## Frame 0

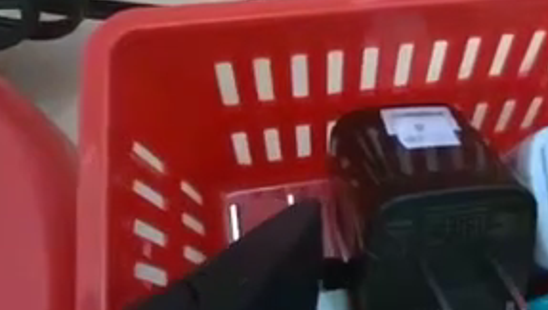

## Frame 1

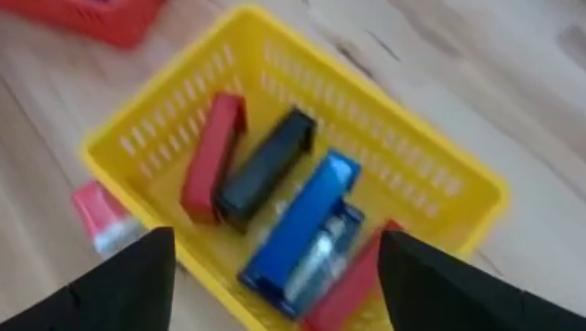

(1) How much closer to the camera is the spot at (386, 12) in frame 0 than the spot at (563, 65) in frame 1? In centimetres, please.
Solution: 19.1 cm
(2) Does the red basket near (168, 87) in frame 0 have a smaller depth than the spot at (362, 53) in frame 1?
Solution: Yep
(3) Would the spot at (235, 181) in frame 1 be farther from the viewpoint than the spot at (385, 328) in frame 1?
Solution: Yep
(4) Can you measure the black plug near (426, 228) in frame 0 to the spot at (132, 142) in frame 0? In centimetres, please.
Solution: Around 5.2 cm
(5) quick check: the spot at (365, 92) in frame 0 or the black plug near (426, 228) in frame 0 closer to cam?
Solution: The black plug near (426, 228) in frame 0
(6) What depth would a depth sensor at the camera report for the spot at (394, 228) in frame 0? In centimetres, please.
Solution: Around 10.3 cm
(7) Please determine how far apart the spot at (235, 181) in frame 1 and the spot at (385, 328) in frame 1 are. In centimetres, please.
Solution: Around 9.1 cm
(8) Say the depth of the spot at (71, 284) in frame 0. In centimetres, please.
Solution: Around 13.0 cm
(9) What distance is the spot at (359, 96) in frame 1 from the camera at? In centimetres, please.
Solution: Around 22.8 cm
